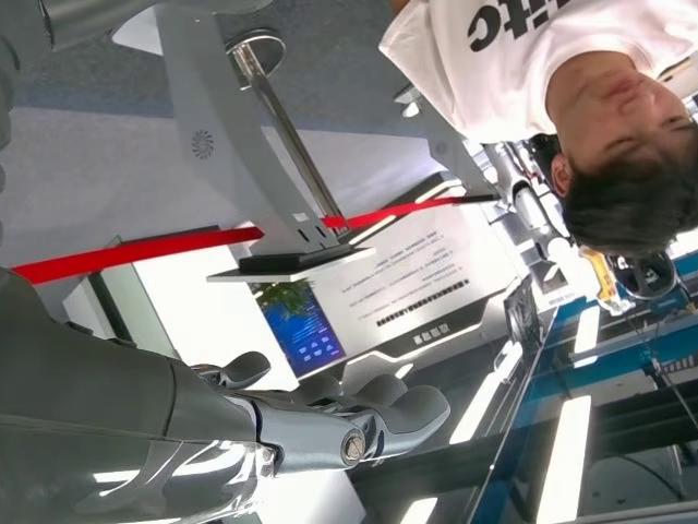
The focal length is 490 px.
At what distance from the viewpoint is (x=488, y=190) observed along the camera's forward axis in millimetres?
3339

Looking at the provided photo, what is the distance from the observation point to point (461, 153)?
133.23 inches

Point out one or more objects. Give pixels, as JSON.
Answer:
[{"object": "person", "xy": [569, 76]}]

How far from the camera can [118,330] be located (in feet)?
12.07

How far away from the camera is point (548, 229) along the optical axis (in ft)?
6.01
